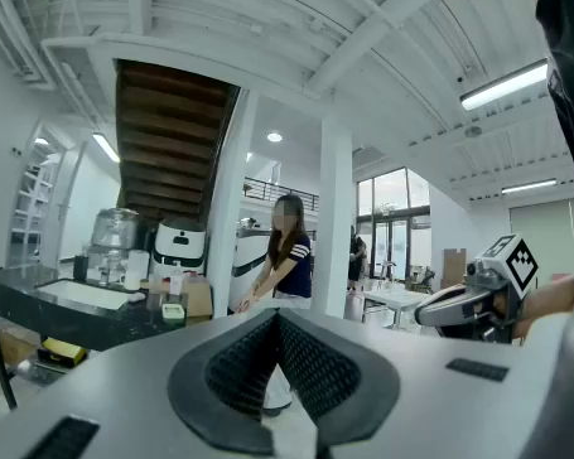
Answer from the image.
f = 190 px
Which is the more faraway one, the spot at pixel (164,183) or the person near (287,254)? spot at pixel (164,183)
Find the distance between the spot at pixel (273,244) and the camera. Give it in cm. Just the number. 135.6
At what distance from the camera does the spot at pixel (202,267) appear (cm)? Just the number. 202.4
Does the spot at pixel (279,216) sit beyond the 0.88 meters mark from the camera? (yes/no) Yes.
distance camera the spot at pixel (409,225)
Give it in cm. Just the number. 588.2
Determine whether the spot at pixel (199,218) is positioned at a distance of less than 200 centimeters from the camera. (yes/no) No.
